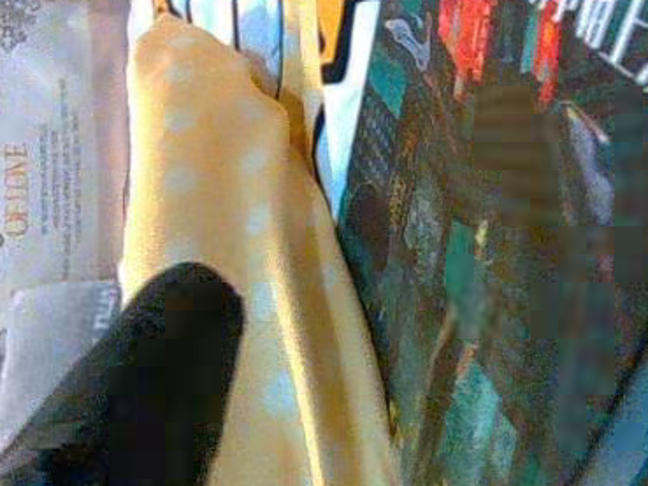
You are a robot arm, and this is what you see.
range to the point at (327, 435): 7.0 in
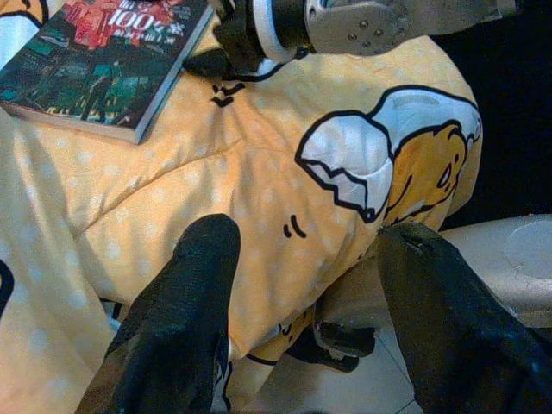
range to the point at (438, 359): 2.7 in
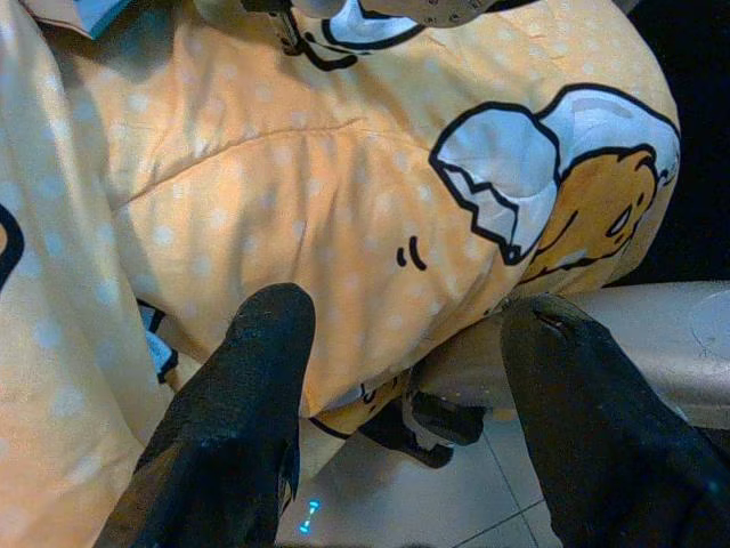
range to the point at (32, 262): 6.9 in
